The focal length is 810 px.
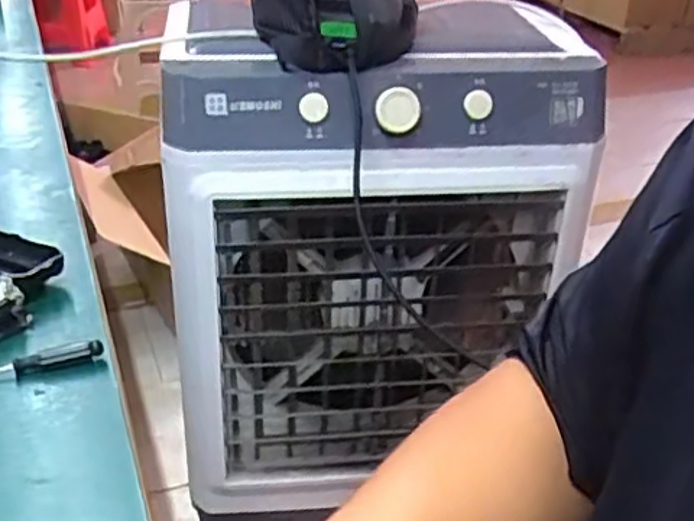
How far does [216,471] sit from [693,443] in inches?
25.95

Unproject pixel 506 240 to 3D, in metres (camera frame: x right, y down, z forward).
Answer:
(0.156, -0.019, 0.793)

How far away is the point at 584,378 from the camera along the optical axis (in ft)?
1.252

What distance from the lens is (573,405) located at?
0.390m

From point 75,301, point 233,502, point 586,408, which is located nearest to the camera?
point 586,408

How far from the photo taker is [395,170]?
2.378 feet

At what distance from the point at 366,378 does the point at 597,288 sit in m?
0.496

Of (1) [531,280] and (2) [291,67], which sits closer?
(2) [291,67]

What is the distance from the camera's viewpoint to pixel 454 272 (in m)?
0.800

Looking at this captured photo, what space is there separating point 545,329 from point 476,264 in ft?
1.250

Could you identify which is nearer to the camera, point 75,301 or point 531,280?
point 75,301

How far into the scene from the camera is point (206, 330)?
0.805m

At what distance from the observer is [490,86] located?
72.5 centimetres

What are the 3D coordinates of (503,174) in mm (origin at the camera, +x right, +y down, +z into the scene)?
(144, -79, 747)

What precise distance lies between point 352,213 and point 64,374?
30.3cm

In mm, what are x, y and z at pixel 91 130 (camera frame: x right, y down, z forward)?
(-716, -363, 2238)

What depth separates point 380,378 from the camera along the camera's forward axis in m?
0.858

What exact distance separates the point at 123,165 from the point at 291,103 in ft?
4.233

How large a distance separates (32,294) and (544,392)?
16.26 inches

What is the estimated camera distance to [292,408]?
2.935 ft

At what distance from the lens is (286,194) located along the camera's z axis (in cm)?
73.0

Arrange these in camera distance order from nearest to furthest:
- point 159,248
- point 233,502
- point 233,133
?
point 233,133 < point 233,502 < point 159,248
